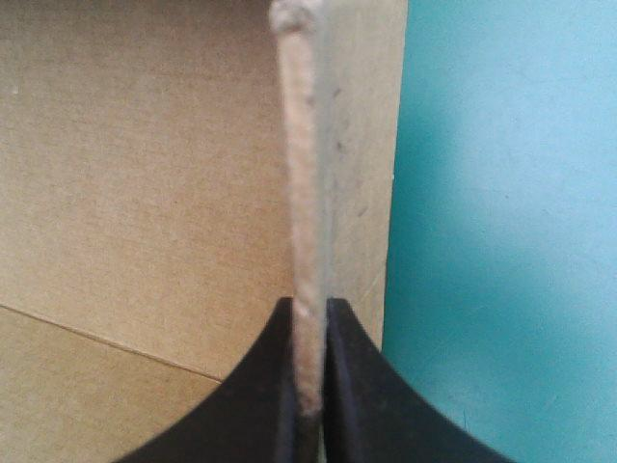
1. Depth to the surface at <523, 124>, please.
About 18.9 centimeters
2. How far from the camera would you say the surface at <546, 174> is?
About 18.4 centimeters
3. What's the as-the-crow-flies distance from the surface at <523, 124> to the surface at <603, 85>?
About 3.0 centimeters
